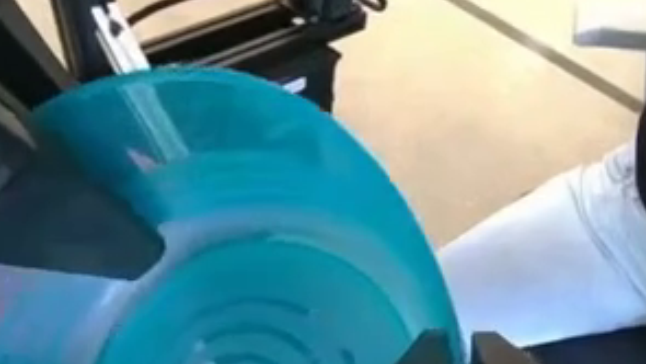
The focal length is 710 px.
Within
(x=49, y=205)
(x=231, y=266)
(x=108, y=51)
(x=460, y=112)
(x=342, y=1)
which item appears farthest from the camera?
(x=460, y=112)

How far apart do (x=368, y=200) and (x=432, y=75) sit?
6.561 ft

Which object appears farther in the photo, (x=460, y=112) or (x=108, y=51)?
(x=460, y=112)

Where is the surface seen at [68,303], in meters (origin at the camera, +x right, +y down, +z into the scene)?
(-0.055, 0.027, 0.161)

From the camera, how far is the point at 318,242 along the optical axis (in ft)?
0.480

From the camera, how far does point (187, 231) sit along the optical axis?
15.5 cm

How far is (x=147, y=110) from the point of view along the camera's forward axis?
14.1 centimetres

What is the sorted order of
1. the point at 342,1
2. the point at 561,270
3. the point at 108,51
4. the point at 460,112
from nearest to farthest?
the point at 108,51
the point at 342,1
the point at 561,270
the point at 460,112

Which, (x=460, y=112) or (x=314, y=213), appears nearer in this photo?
(x=314, y=213)

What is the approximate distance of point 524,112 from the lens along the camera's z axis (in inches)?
77.20

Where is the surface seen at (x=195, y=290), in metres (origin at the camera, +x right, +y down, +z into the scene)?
(-0.028, 0.024, 0.159)

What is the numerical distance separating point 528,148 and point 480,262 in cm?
109.7

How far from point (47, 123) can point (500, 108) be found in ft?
6.298

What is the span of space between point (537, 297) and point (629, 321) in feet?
0.377

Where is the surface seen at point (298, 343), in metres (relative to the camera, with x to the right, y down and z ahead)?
(-0.005, 0.035, 0.153)

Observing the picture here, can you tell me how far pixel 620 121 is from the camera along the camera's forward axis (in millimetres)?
1959

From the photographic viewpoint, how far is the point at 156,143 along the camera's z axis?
0.146m

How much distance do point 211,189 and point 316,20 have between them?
50.8cm

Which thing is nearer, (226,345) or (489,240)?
(226,345)

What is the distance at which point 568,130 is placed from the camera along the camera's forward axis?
6.270 ft

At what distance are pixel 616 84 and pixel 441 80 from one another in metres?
0.533

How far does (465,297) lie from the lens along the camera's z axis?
32.44 inches

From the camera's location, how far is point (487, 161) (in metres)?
1.798
